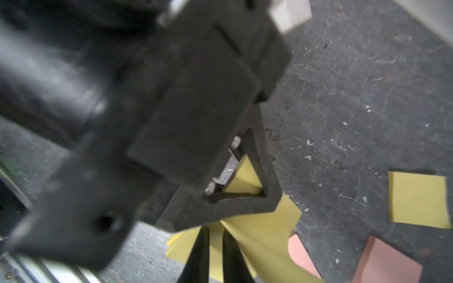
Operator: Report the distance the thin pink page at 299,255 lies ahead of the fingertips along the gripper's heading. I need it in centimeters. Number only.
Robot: 8.7
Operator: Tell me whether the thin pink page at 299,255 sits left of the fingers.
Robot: no
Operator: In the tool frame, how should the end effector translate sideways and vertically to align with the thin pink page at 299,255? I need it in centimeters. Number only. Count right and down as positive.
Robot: [12.7, 17.4]
